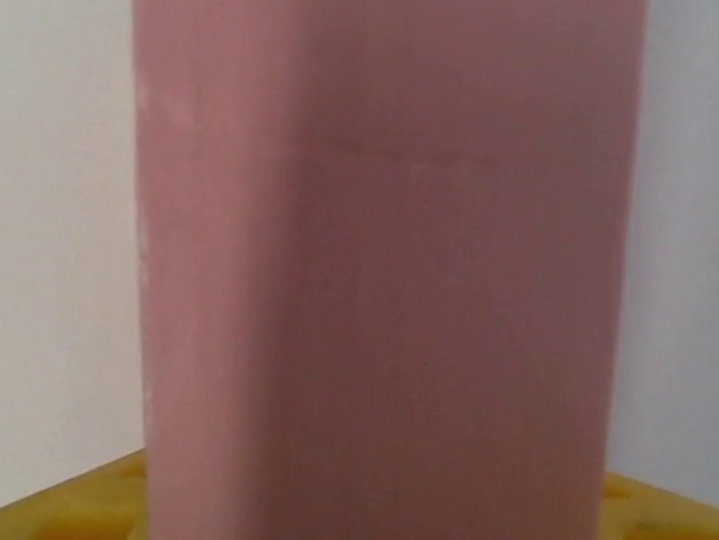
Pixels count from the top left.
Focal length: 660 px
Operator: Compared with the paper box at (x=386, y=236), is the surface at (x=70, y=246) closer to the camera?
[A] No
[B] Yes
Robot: [A] No
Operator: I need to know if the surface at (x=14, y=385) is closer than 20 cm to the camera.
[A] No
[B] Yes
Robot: [B] Yes
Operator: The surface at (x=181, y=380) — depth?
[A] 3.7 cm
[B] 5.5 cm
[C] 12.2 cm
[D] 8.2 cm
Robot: [B] 5.5 cm
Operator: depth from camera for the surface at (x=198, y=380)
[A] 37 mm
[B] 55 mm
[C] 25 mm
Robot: [B] 55 mm
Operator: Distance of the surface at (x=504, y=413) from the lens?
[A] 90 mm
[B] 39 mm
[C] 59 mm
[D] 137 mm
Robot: [C] 59 mm
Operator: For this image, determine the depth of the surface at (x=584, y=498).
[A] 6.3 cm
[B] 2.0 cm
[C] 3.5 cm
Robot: [A] 6.3 cm
